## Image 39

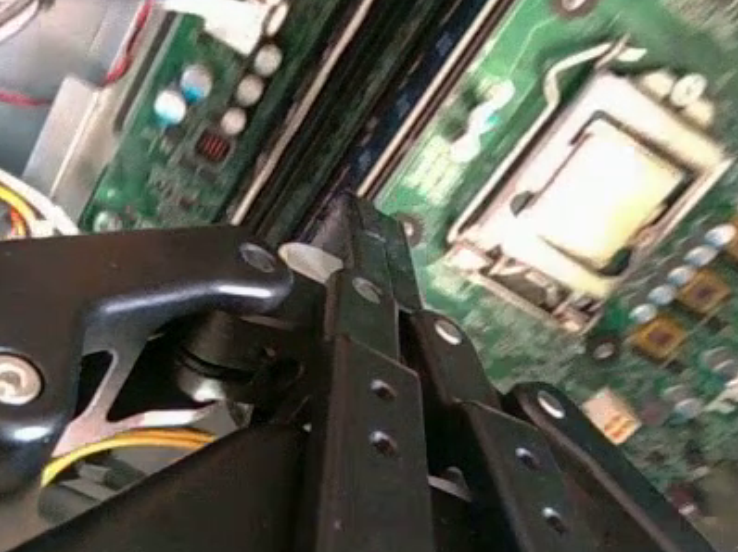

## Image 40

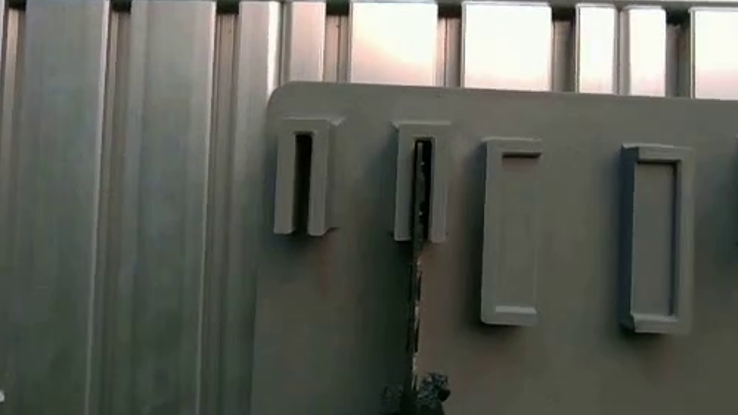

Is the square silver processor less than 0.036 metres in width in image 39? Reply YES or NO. NO.
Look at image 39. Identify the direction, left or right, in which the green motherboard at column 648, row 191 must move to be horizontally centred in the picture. left
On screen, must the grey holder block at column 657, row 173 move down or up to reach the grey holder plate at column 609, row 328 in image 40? down
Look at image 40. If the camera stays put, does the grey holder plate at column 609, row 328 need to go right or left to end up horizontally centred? left
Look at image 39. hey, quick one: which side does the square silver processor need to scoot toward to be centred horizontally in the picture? left
